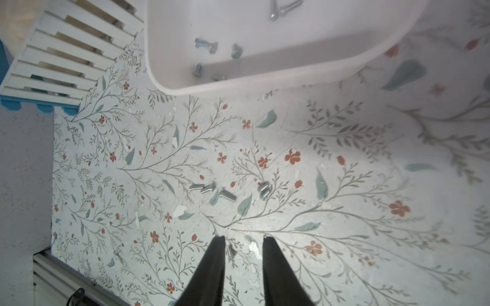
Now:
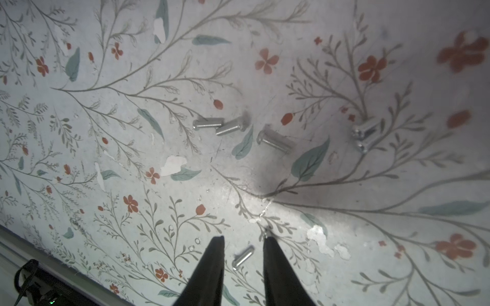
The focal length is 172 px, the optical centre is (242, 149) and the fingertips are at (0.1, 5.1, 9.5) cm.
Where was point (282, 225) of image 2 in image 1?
[236, 243]
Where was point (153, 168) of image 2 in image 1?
[168, 213]
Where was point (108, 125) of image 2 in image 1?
[145, 188]
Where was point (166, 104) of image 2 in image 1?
[177, 177]
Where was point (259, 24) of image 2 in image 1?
[217, 142]
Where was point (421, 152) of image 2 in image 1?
[289, 199]
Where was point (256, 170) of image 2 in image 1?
[221, 212]
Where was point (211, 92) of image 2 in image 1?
[198, 171]
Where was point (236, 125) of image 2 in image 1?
[210, 188]
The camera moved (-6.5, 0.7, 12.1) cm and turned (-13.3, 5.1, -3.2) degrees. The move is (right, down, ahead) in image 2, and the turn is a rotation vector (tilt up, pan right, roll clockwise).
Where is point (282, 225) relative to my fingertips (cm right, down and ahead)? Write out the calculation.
Same point in image 1: (236, 243)
Lens distortion: small
With the camera's turn undone = (236, 243) rotated by (13.3, -5.1, 3.2) degrees = (218, 196)
Disparity in x = 218 - 282 = -64 px
Pixels from centre = 218 - 242 = -24 px
Depth = (focal length · move right - pixels from centre · move ahead) / disparity = (172 · (-6.5) - (-24) · 12.1) / (-64) = (-1118 - (-290.4)) / (-64) = -827.6 / (-64) = 12.9 cm
Right of the camera ≈ 3.0 cm
Down from the camera ≈ 5.3 cm
From the fingertips = (right, down, depth) - fingertips = (3.0, 5.3, 12.9) - (0.1, 5.1, 9.5) = (2.9, 0.2, 3.4) cm
Between the fingers? no
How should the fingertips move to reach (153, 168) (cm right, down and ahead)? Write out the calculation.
Same point in image 1: (168, 213)
Lens distortion: small
With the camera's turn undone = (168, 213) rotated by (13.3, -5.1, 3.2) degrees = (151, 168)
Disparity in x = 151 - 153 = -2 px, too small to triangulate
Depth ≈ 16.2 cm
Right of the camera ≈ -8.4 cm
Down from the camera ≈ 1.6 cm
From the fingertips = (right, down, depth) - fingertips = (-8.4, 1.6, 16.2) - (0.1, 5.1, 9.5) = (-8.5, -3.5, 6.7) cm
Between the fingers? no
